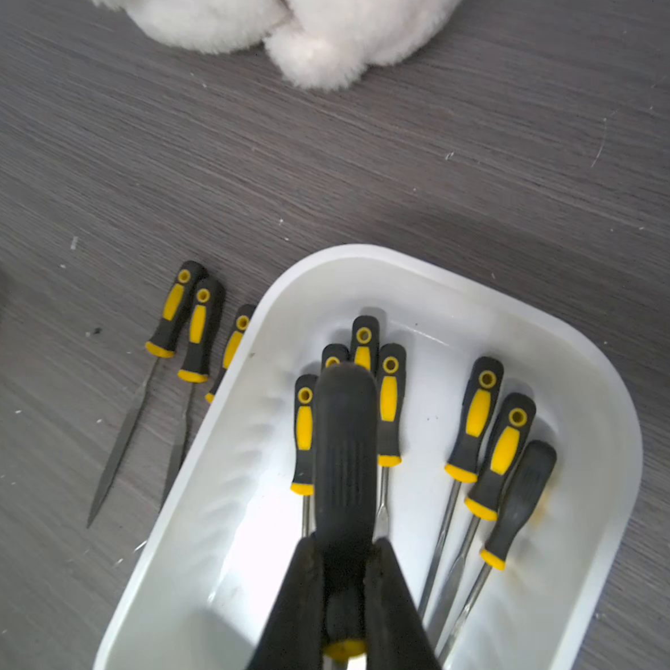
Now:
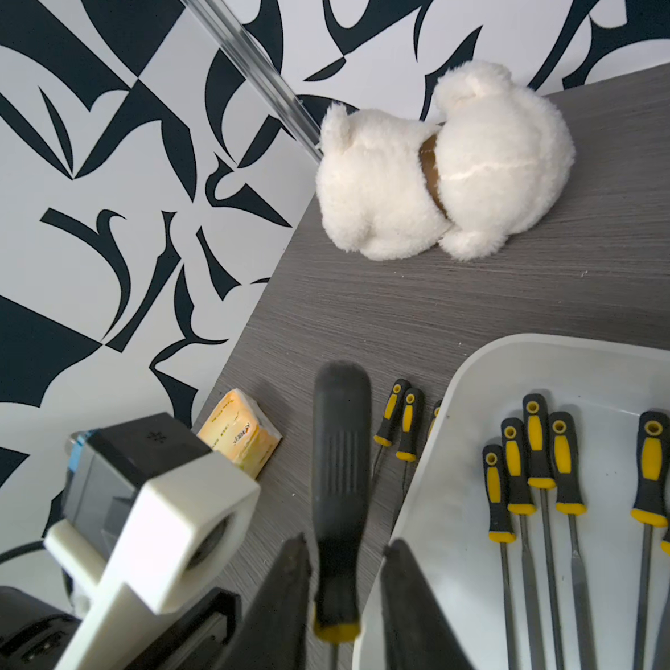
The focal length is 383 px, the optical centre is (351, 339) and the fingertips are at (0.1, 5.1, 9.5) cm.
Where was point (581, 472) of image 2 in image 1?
[403, 417]
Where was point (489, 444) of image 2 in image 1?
[304, 374]
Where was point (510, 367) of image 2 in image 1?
[343, 282]
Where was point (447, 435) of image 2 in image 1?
[255, 365]
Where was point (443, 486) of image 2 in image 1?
[243, 425]
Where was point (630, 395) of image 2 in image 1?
[469, 333]
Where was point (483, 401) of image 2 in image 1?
[303, 319]
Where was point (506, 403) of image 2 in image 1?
[332, 320]
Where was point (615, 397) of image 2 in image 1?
[453, 332]
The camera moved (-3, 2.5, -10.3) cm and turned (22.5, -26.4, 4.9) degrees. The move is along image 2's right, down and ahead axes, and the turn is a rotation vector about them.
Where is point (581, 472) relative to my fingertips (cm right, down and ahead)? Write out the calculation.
Same point in image 1: (403, 417)
Lens distortion: small
Without the rotation = (403, 417) rotated by (-22.5, 26.4, -4.9) degrees = (668, 626)
Disparity in y = 626 - 472 = 154 px
Pixels from centre = 626 - 339 = 287 px
Depth = (focal length × move down - pixels from centre × move ahead) / disparity = (383 × 2.5 - 287 × (-10.3)) / 154 = (957.5 - (-2956.1)) / 154 = 3913.6 / 154 = 25.4 cm
Right of the camera ≈ 15.3 cm
Down from the camera ≈ 8.3 cm
Offset = (right, down, depth) - fingertips = (15.3, 8.3, 25.4) - (0.1, 5.1, 9.5) = (15.2, 3.2, 15.9) cm
Between the fingers? no
